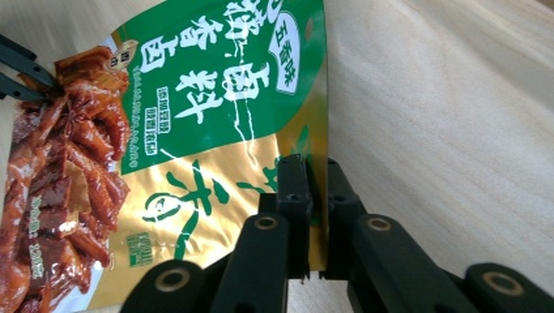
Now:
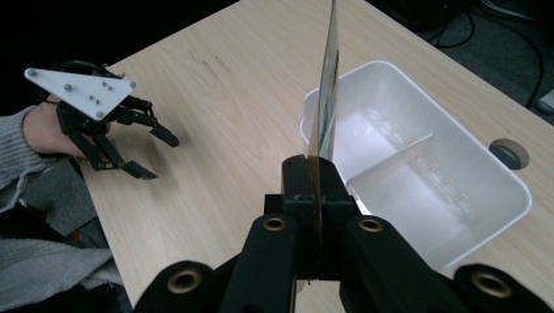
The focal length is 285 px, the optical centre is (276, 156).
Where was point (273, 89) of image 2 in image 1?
out of view
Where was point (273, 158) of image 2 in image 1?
out of view
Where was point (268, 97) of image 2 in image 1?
out of view
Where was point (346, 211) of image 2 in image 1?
on the gripper
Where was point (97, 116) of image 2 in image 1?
out of view
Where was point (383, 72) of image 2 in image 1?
out of view
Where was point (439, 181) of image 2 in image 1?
out of view
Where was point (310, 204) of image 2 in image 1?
on the gripper
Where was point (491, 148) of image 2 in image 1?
out of view
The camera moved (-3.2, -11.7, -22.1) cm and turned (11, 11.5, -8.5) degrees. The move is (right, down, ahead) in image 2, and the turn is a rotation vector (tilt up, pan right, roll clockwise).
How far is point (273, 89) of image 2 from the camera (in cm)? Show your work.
Match in image 1: out of view, so can't triangulate
Estimated depth ~ 47.8 cm
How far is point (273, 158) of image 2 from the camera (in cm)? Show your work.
Match in image 1: out of view, so can't triangulate
Estimated depth ~ 41.8 cm
